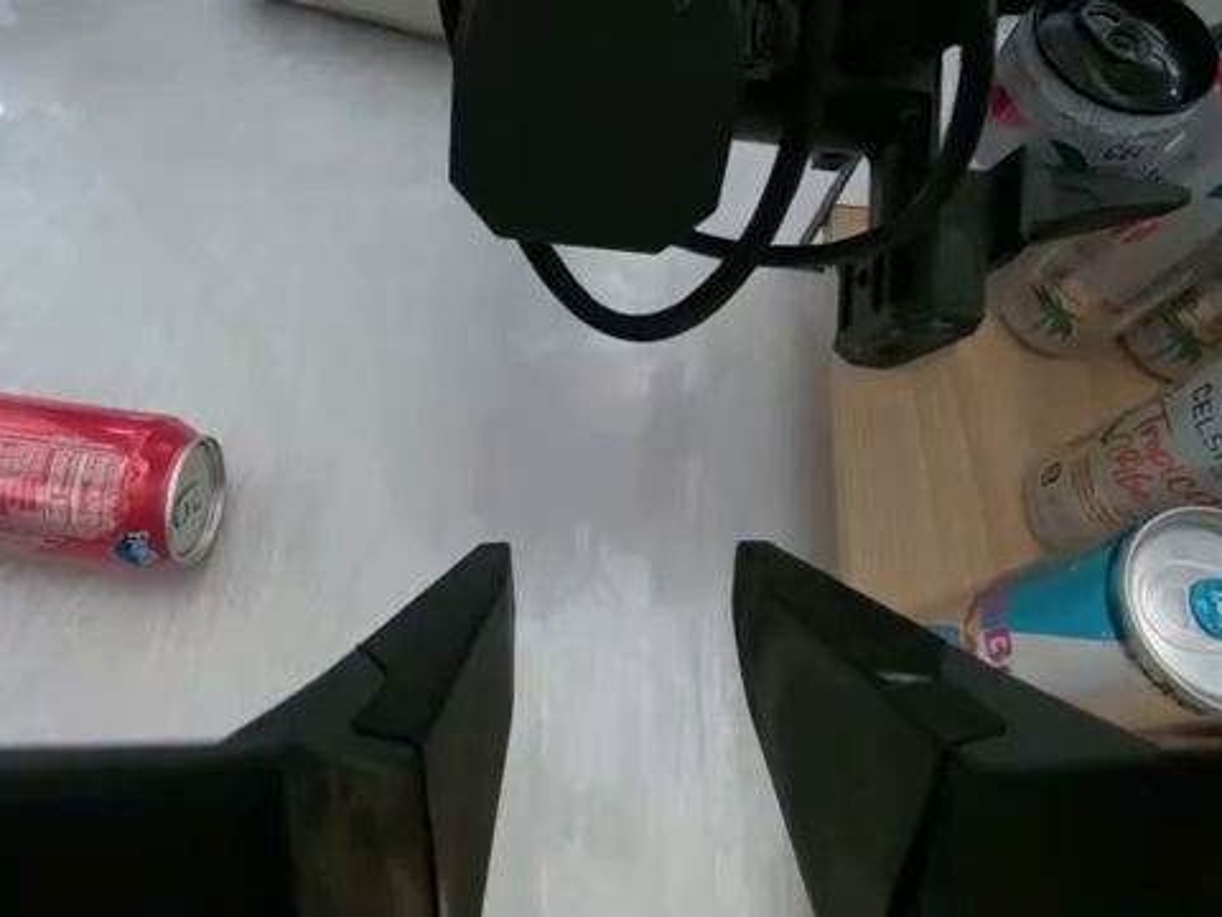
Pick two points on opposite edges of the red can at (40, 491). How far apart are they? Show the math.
True size ≈ 5.8 cm
Edge pixels: (34, 550), (51, 401)
Size in the image = √((51 - 34)² + (550 - 401)²) = 150 px
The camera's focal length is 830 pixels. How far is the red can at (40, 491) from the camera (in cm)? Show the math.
Depth = focal length · true size / size in the image = 830 · 5.8 / 150 = 32.1 cm
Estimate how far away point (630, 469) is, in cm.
40.3
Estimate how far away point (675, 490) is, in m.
0.402
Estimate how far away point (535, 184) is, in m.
0.172
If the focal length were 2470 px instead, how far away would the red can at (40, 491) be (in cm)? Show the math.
Depth = focal length · true size / size in the image = 2470 · 5.8 / 150 = 95.5 cm
